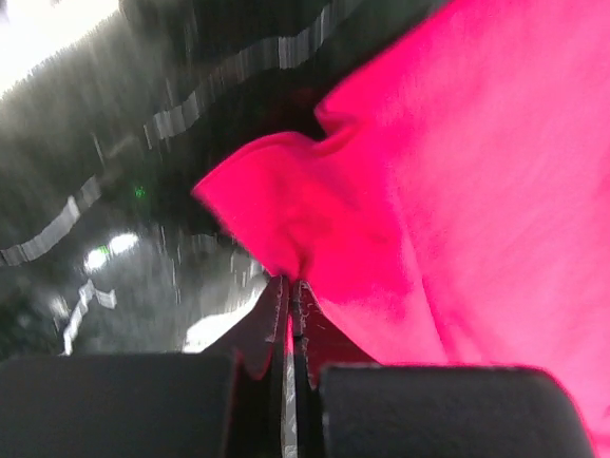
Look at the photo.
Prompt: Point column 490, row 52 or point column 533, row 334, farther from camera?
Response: point column 533, row 334

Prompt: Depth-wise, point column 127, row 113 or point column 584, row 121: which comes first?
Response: point column 127, row 113

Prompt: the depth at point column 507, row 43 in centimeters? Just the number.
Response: 14.9

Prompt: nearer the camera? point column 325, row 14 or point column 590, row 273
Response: point column 325, row 14

